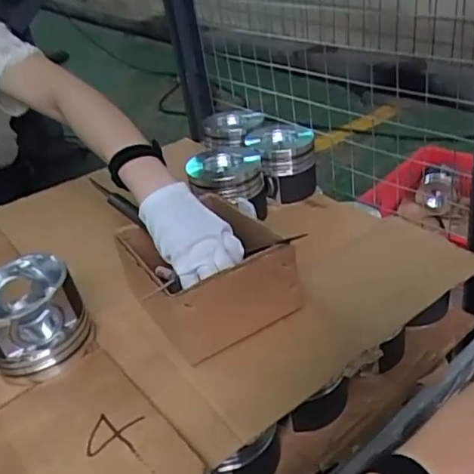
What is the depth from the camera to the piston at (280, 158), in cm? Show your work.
Opposite edges: (281, 123), (281, 203)
True span parallel to the image plane ~ 13.3 cm
Span in pixels = 203 - 123 = 80 px
Focal length ~ 530 px
Distance = focal length * true span / span in pixels = 530 * 13.3 / 80 = 88.1 cm
